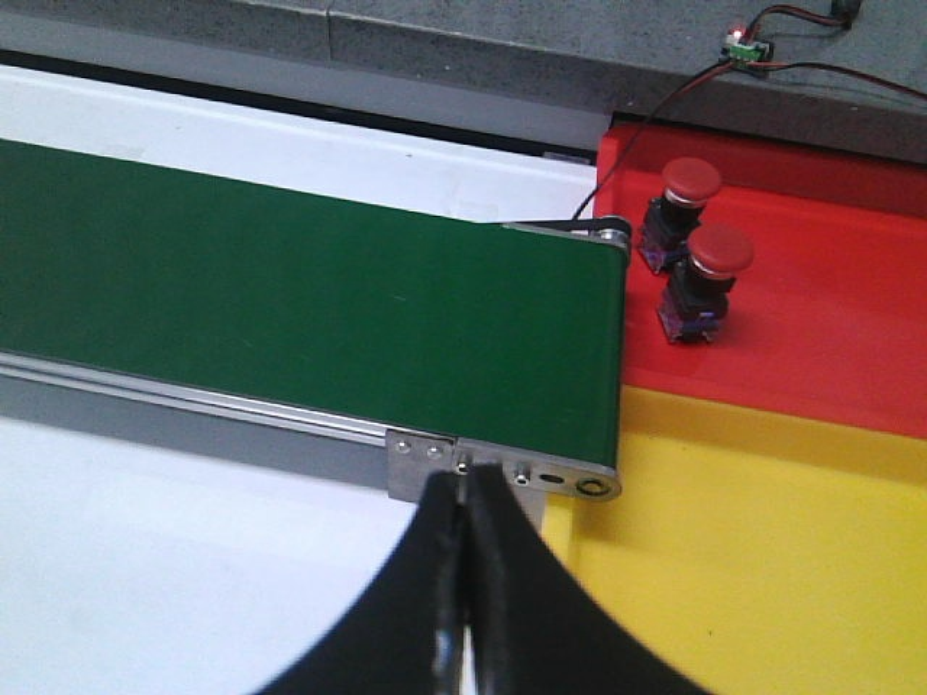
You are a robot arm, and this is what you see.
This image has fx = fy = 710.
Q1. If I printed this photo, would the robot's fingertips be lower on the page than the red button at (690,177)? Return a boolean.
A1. True

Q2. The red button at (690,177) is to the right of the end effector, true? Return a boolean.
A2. True

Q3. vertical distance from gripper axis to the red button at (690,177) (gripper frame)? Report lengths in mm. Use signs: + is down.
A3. -2

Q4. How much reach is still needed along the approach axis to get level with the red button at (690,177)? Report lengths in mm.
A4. 367

